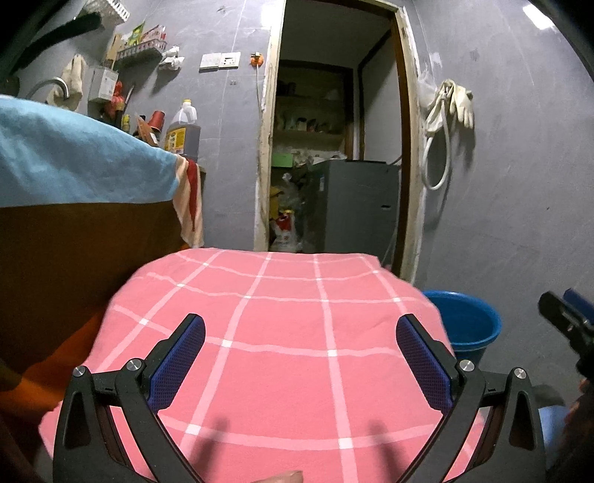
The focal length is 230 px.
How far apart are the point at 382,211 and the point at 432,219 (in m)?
0.40

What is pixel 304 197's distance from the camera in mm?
1716

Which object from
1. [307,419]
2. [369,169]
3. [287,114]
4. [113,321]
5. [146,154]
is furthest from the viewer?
[287,114]

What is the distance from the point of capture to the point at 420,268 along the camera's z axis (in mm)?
1023

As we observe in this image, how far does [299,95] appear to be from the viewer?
1870mm

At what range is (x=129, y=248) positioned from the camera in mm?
317

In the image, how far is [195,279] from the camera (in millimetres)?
332

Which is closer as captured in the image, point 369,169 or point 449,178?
point 449,178

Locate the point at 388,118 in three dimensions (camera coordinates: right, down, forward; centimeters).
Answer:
(66.1, -96.6, 137.2)

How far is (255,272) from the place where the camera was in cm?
41.7

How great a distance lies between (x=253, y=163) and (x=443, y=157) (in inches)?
33.48

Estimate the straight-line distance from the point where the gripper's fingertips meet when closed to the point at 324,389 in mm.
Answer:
88

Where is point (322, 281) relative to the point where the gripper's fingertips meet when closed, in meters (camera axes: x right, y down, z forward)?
(0.041, 0.018, 0.260)

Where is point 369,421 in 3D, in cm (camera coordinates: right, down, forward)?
(5.3, 12.8, 12.9)

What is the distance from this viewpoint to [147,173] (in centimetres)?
33.7

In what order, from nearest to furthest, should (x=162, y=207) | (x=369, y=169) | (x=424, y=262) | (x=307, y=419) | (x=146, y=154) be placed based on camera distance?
(x=307, y=419) → (x=146, y=154) → (x=162, y=207) → (x=424, y=262) → (x=369, y=169)

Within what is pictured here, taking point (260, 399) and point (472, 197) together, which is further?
point (472, 197)

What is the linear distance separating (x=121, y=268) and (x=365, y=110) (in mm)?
2159

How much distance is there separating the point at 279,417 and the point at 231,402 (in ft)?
0.13

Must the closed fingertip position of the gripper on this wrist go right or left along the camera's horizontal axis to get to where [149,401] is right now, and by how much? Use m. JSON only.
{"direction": "left", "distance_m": 0.047}

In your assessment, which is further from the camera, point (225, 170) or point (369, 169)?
point (369, 169)

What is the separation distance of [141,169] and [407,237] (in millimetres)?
1074

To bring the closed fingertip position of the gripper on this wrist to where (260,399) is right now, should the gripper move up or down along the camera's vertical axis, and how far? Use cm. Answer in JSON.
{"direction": "down", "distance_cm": 8.1}

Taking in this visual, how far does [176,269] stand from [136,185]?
0.535ft

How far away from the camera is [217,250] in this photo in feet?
1.64

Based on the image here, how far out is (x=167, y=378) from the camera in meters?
0.06

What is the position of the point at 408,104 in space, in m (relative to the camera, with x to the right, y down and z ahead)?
(0.554, -0.734, 0.873)
